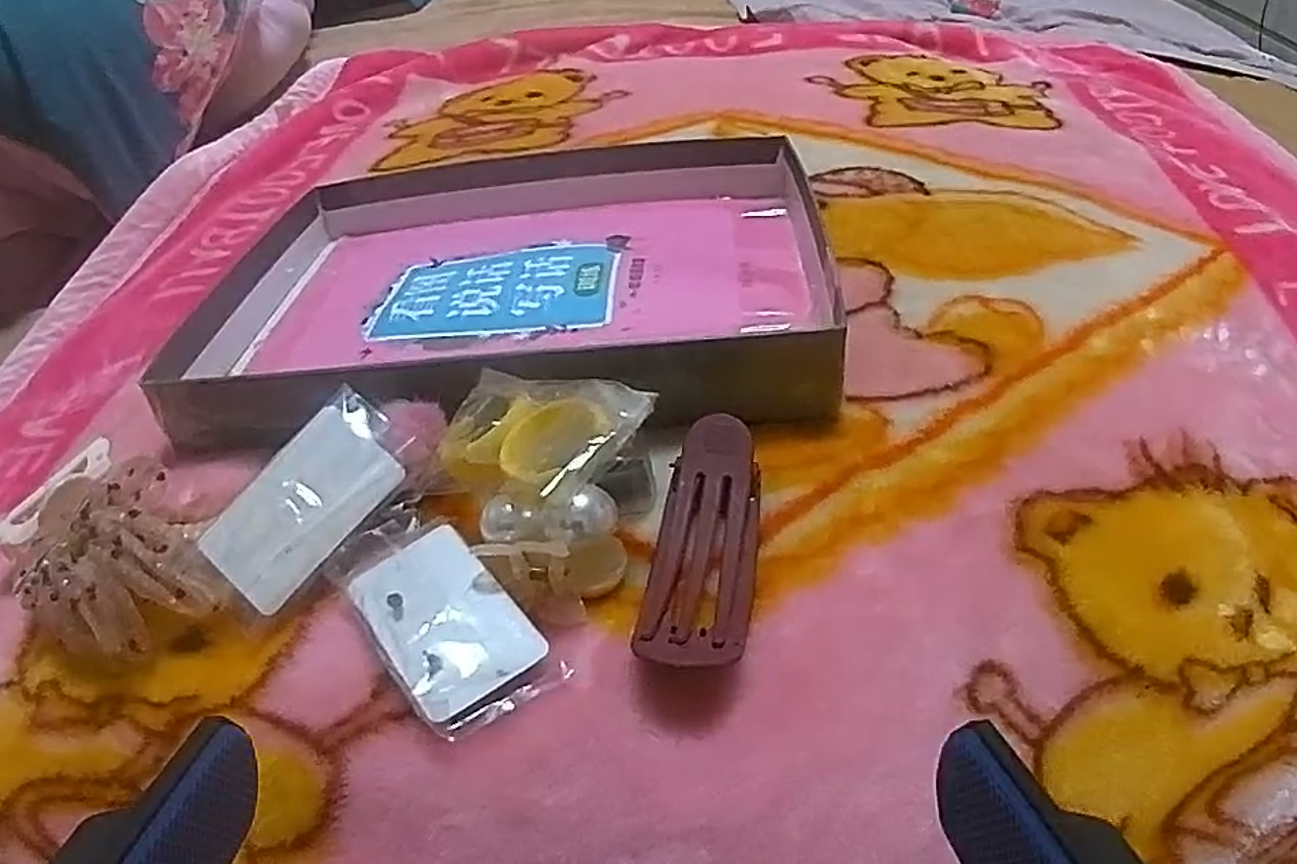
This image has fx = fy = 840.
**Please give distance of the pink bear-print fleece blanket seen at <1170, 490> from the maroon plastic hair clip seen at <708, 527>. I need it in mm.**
178 millimeters

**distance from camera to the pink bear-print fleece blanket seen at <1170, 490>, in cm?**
25.9 centimeters

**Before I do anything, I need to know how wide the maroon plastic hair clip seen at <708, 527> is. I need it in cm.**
3.2 centimeters

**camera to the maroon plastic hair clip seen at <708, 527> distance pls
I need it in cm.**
26.8 centimeters

